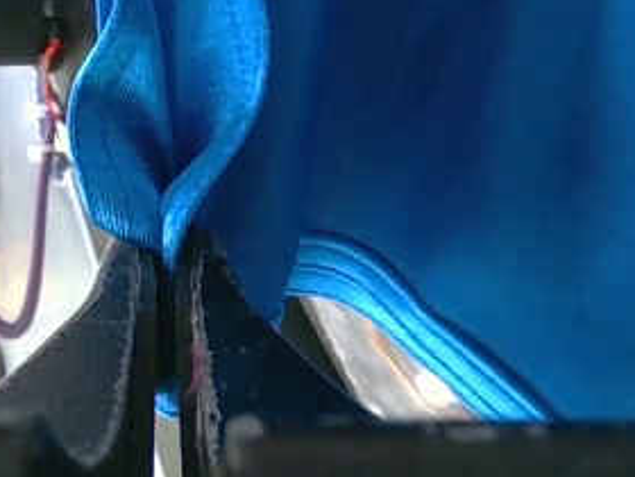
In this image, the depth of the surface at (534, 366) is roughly 161 mm.
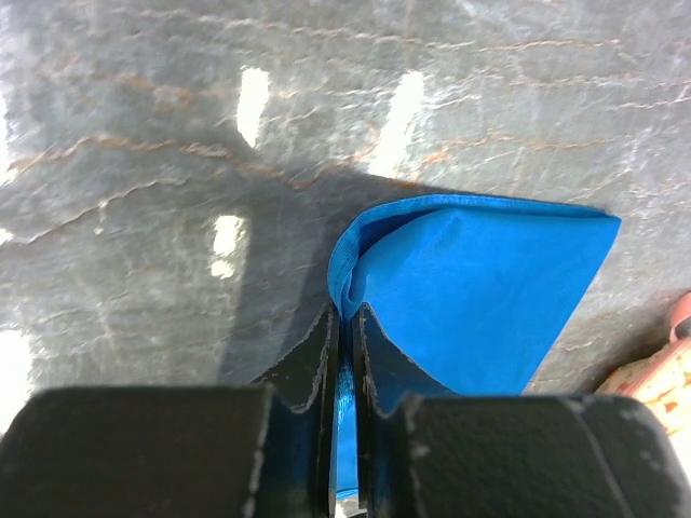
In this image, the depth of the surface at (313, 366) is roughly 91 mm.
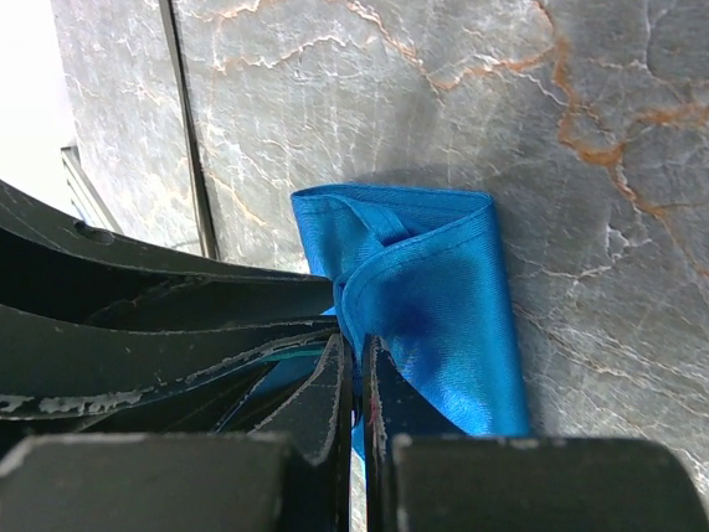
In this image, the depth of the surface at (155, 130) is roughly 324 mm.
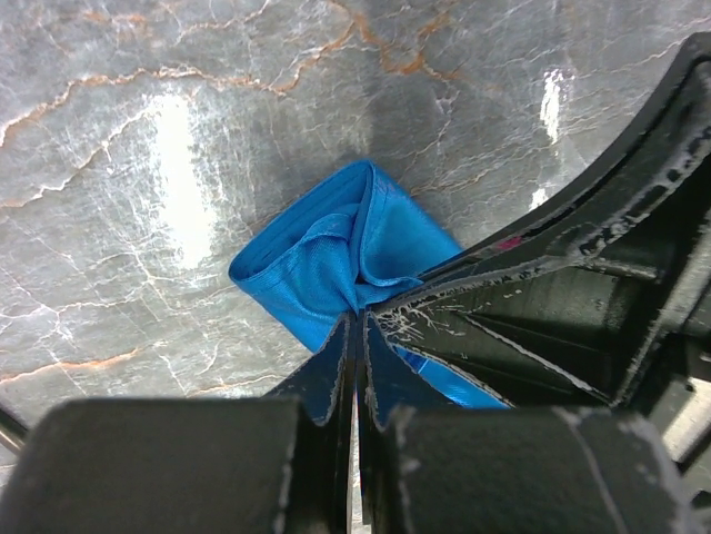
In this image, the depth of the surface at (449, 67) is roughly 168 mm.
